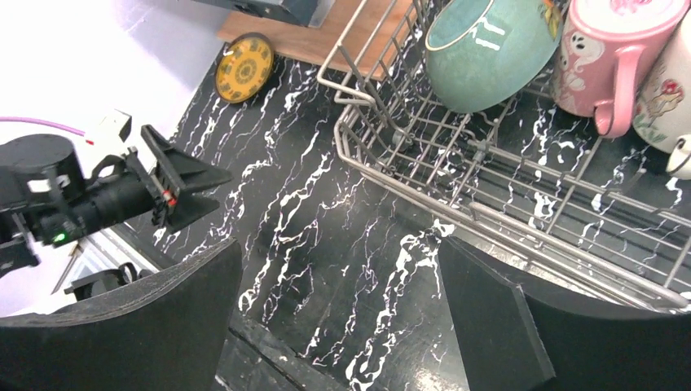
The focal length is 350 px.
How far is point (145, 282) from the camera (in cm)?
9.4
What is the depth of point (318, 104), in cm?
61.5
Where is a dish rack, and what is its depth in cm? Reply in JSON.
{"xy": [440, 146], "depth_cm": 45.2}
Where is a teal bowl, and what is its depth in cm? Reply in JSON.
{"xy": [493, 37], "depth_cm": 35.3}
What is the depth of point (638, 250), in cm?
37.4
